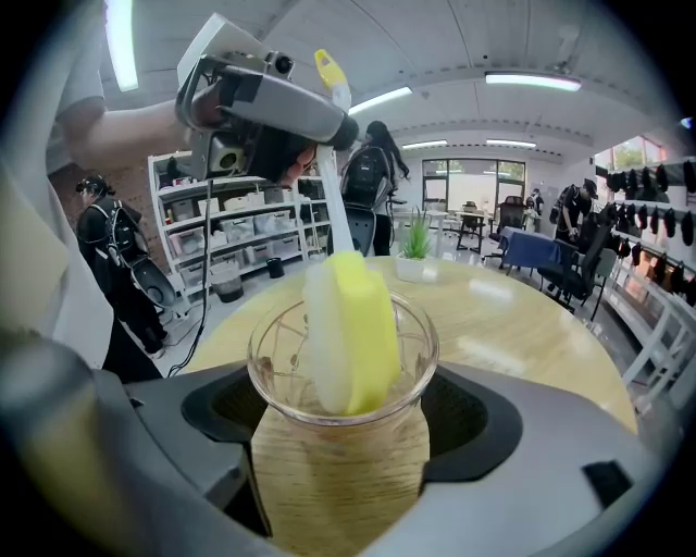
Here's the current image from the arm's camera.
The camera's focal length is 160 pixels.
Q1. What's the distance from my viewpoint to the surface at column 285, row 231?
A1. Maybe 2.49 m.

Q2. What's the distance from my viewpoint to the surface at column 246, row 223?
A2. Maybe 2.02 m.

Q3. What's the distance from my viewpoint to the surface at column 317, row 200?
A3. Maybe 2.85 m.

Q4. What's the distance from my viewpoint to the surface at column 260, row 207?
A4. Maybe 2.15 m.

